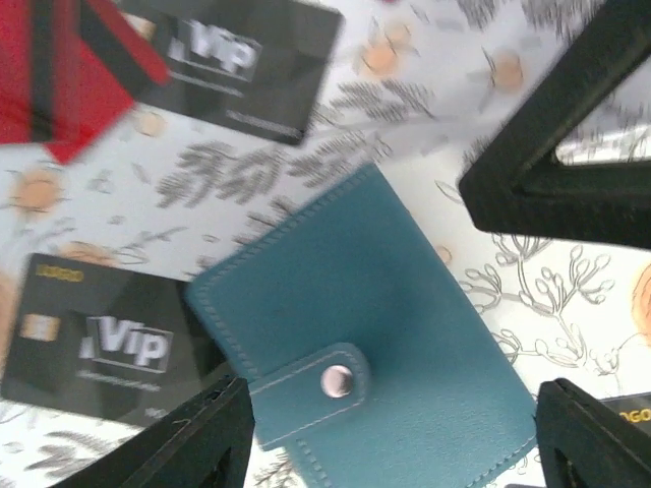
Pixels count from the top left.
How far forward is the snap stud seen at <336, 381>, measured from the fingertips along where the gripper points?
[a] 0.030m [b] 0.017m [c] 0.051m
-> a
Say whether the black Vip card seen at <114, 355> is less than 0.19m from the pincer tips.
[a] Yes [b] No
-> a
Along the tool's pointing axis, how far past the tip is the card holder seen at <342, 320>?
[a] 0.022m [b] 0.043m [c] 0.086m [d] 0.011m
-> b
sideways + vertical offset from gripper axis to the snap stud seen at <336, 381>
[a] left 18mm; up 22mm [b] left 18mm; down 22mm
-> b
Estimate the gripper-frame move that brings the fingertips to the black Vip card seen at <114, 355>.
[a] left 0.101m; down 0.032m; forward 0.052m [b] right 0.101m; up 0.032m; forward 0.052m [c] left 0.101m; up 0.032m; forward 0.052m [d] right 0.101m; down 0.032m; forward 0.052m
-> a
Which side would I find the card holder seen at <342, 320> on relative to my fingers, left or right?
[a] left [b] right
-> a
